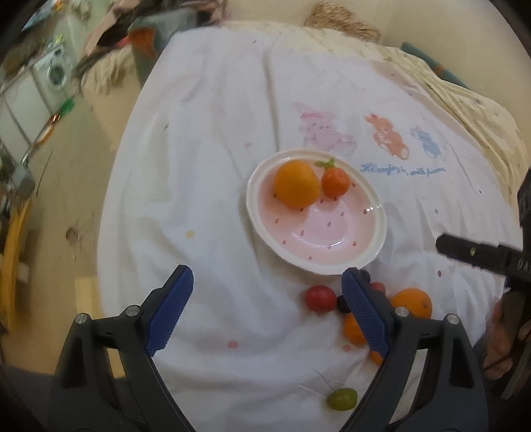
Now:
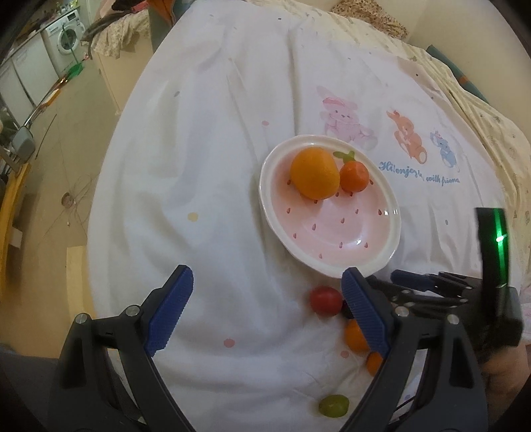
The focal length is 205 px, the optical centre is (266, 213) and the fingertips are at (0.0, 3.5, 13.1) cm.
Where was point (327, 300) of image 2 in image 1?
[322, 298]
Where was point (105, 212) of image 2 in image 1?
[111, 239]
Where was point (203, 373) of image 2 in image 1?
[209, 374]
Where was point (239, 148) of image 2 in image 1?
[226, 170]
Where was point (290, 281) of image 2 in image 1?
[284, 284]
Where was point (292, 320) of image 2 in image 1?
[291, 319]
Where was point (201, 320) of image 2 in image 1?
[203, 324]
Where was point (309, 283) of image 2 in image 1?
[302, 284]
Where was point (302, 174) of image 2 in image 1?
[285, 187]
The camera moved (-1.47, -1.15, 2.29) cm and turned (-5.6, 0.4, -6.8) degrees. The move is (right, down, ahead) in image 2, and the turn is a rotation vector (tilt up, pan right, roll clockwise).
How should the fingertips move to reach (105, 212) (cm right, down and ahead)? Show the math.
In image 1: (111, 239)
Lens distortion: too large to triangulate
Depth by eye ≈ 19.5 cm
Right of the camera ≈ -19.9 cm
Down from the camera ≈ -0.1 cm
Offset = (right, down, depth) - fingertips = (-19.9, -0.1, 19.5) - (0.0, 3.5, 13.1) = (-19.9, -3.6, 6.4) cm
Would the fingertips close on that exact spot? no
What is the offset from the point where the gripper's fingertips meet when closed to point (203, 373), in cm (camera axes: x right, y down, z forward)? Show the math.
In image 1: (209, 374)
Lens distortion: noticeable, but triangulation still works here
With the camera's turn undone = (209, 374) rotated by (5.6, -0.4, 6.8) degrees = (195, 337)
Shift in y = 337 - 373 = -36 px
Pixels from centre = 337 - 213 = 124 px
Depth = (focal length · move down - pixels from centre · move ahead) / shift = (205 · (-1.15) - 124 · 2.29) / (-36) = (-235.75 - 283.96) / (-36) = -519.71 / (-36) = 14.4 cm
Right of the camera ≈ -6.0 cm
Down from the camera ≈ 15.3 cm
Offset = (right, down, depth) - fingertips = (-6.0, 15.3, 14.4) - (0.0, 3.5, 13.1) = (-6.0, 11.8, 1.3) cm
Would the fingertips close on that exact spot? no
